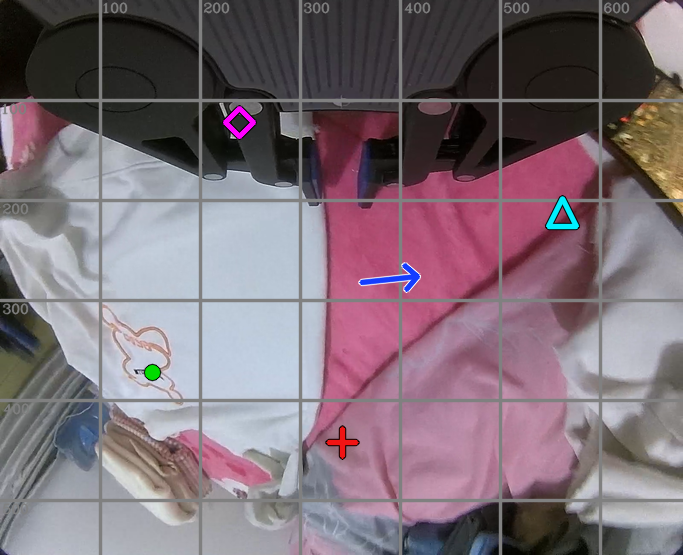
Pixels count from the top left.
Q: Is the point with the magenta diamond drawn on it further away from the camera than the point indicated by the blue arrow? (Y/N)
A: N
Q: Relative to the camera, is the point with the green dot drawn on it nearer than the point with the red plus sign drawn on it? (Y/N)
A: N
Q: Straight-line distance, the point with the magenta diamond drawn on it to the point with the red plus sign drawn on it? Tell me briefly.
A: Roughly 0.274 m in a straight line.
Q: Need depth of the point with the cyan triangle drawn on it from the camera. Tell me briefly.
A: Looks like 0.143 m.
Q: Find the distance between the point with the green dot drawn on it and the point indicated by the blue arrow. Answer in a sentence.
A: The distance is about 0.376 m.
